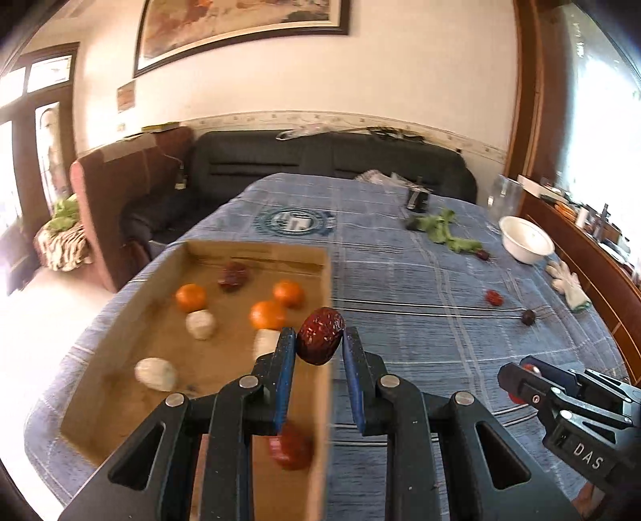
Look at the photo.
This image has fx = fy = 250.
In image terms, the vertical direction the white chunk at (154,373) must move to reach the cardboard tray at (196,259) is up.
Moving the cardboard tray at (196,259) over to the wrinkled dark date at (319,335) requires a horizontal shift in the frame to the right.
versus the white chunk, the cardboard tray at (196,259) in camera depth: farther
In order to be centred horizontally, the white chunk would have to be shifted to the right.
